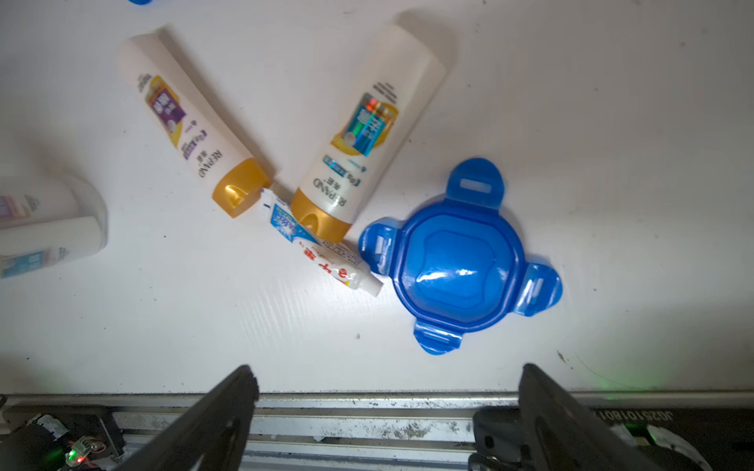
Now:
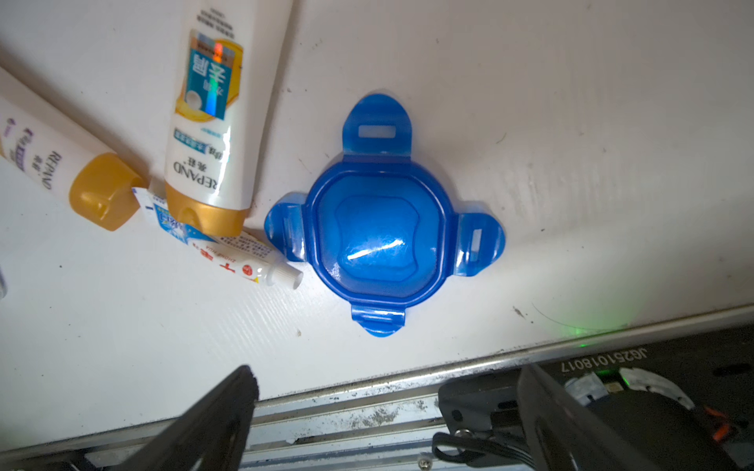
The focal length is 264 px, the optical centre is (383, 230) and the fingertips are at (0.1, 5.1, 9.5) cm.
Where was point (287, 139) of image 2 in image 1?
[396, 176]
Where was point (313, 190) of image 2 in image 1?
[411, 219]
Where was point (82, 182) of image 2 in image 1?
[230, 177]
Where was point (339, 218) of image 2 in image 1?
[427, 246]
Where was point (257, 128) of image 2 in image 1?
[383, 165]
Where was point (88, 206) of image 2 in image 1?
[228, 196]
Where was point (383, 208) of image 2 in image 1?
[466, 245]
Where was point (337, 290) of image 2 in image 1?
[408, 304]
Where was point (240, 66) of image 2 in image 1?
[392, 123]
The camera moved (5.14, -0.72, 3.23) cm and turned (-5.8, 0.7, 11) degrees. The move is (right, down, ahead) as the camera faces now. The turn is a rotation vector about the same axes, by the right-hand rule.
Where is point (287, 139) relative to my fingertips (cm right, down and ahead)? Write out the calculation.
Match in image 1: (396, 176)
Lens distortion: small
With the camera's turn undone = (396, 176) rotated by (5.8, -0.7, -11) degrees = (380, 146)
Disparity in x = 380 - 287 = 93 px
Pixels from centre = 380 - 383 = -3 px
Depth = (focal length * move right - pixels from centre * move ahead) / disparity = (264 * 5.14 - (-3) * 3.23) / 93 = (1356.96 - (-9.69)) / 93 = 1366.65 / 93 = 14.7 cm
Right of the camera ~ -5.4 cm
Down from the camera ~ -4.7 cm
Offset = (right, down, depth) - fingertips = (-5.4, -4.7, 14.7) - (0.1, 5.1, 9.5) = (-5.5, -9.8, 5.2) cm
Between the fingers? no
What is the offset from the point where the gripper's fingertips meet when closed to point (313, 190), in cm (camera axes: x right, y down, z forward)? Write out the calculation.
Match in image 1: (411, 219)
Lens distortion: small
With the camera's turn undone = (411, 219) rotated by (5.8, -0.7, -11) degrees = (403, 187)
Disparity in x = 403 - 313 = 90 px
Pixels from centre = 403 - 383 = 20 px
Depth = (focal length * move right - pixels from centre * move ahead) / disparity = (264 * 5.14 - 20 * 3.23) / 90 = (1356.96 - 64.6) / 90 = 1292.36 / 90 = 14.4 cm
Right of the camera = (x - centre x) * depth / focal length = (313 - 383) * 14.4 / 264 = -3.8 cm
Down from the camera = (y - centre y) * depth / focal length = (190 - 230) * 14.4 / 264 = -2.2 cm
Offset = (right, down, depth) - fingertips = (-3.8, -2.2, 14.4) - (0.1, 5.1, 9.5) = (-3.9, -7.3, 4.9) cm
Between the fingers? no
